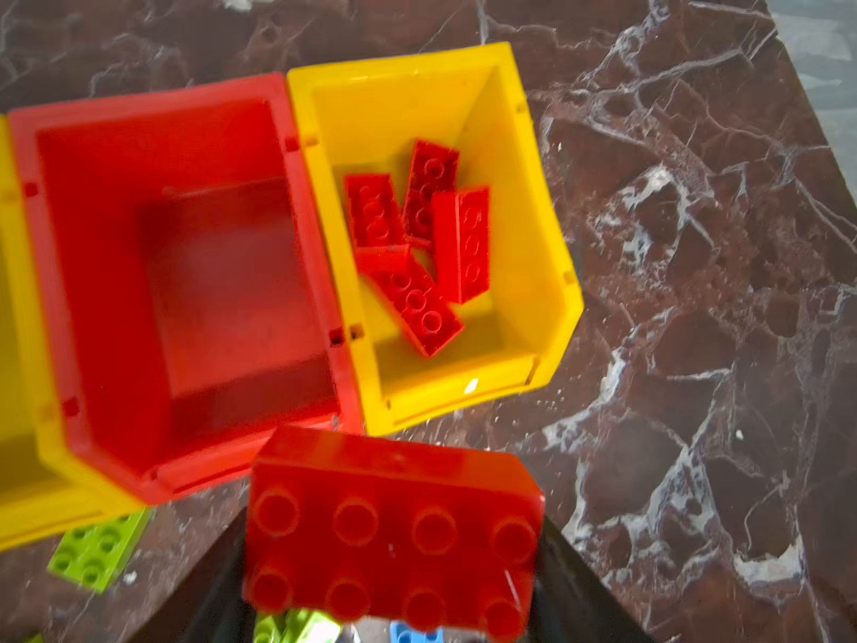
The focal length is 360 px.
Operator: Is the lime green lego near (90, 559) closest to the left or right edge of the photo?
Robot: left
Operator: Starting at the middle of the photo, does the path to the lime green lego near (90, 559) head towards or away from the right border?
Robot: away from
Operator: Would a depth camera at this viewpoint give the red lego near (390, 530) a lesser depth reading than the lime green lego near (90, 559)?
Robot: yes
